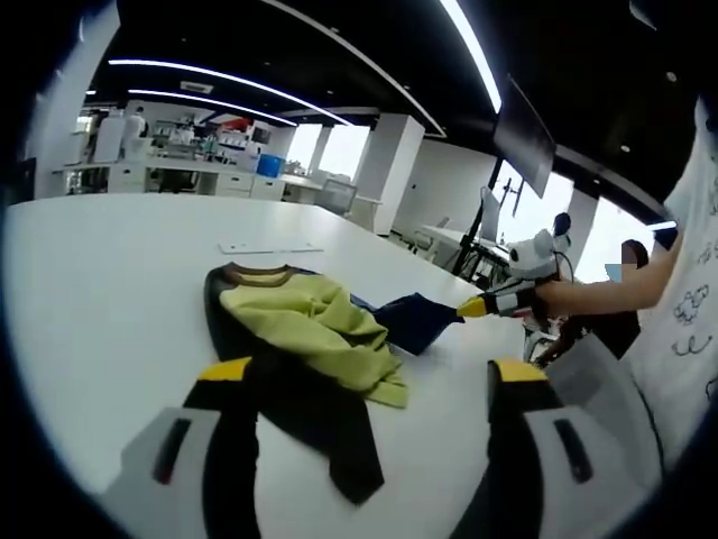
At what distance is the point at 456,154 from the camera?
4746 mm

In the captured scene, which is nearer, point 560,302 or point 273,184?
point 560,302

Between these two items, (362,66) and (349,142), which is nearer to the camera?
(362,66)

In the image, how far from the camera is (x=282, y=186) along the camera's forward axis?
7.987 ft

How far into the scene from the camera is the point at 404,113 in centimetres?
404.3

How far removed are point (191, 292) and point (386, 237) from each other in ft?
15.79

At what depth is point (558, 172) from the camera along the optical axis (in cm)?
324.5

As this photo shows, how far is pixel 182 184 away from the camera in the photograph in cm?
224.6

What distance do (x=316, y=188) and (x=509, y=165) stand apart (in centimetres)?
256.2

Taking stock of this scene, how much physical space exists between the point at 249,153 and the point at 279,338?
3.06m

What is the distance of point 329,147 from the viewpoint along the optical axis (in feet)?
18.82

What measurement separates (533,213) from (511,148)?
12.441ft

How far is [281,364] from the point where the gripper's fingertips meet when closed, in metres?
0.15

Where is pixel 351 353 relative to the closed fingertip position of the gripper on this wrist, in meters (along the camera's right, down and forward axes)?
(-0.017, 0.047, 0.117)

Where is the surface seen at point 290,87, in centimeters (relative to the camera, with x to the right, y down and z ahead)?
(-177.0, -390.6, 397.4)

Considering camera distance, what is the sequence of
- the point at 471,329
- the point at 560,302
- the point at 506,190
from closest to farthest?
the point at 560,302, the point at 471,329, the point at 506,190

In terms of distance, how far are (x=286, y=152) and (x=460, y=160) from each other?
182.25 inches

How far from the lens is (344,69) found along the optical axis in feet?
9.62

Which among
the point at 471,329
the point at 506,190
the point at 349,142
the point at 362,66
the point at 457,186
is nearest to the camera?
the point at 471,329

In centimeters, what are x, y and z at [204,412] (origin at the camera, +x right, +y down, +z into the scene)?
(-5.6, 5.1, 5.3)

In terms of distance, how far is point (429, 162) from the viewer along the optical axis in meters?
5.07

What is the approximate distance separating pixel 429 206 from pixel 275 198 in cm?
366.7

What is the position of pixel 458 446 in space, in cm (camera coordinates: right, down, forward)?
(10.1, 20.9, 19.4)

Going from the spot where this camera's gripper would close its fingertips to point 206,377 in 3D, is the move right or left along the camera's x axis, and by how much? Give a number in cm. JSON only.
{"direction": "left", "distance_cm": 6.8}

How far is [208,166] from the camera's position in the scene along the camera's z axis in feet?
6.50

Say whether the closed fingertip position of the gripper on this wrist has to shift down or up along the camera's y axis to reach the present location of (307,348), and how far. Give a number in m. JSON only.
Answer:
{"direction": "down", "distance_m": 0.041}
